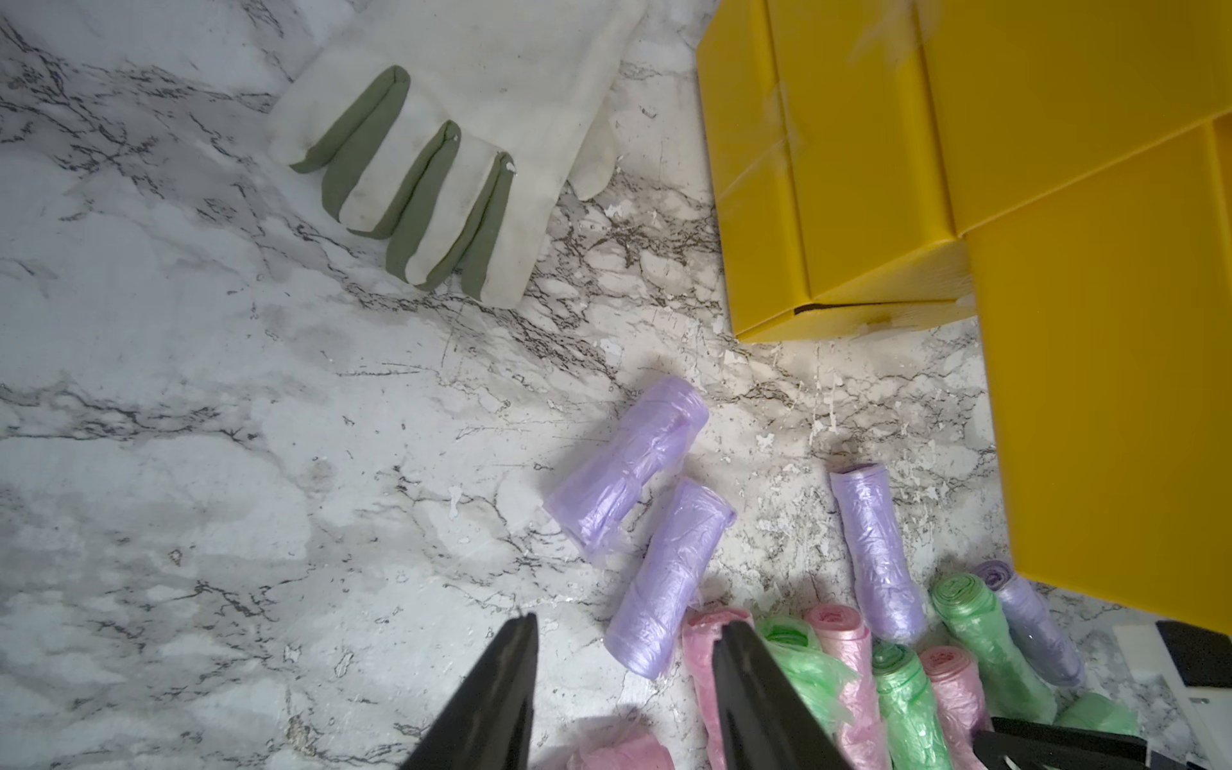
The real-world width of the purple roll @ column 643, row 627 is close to 0.032 m.
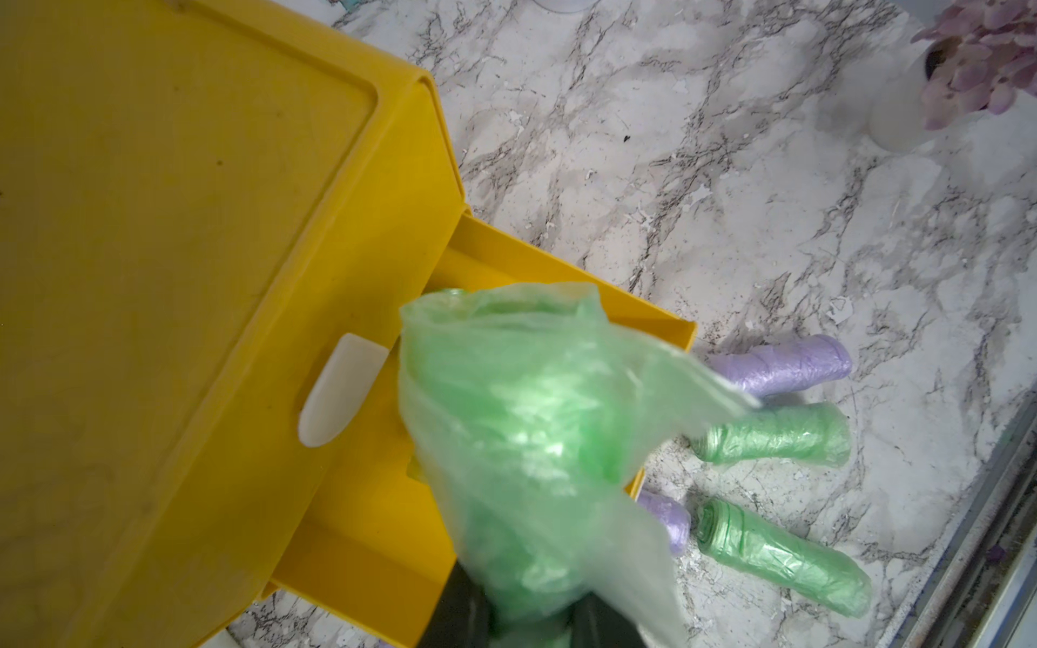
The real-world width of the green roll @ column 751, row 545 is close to 0.035 m.
